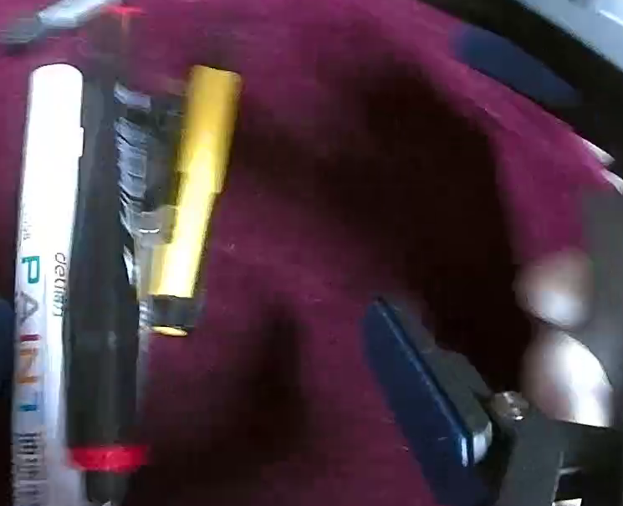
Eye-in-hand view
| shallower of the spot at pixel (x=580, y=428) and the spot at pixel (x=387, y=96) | The spot at pixel (x=580, y=428) |
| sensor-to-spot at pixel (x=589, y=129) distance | 17.4cm |
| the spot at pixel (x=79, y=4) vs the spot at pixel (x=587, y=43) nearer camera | The spot at pixel (x=587, y=43) |
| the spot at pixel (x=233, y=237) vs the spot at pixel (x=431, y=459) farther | The spot at pixel (x=233, y=237) |
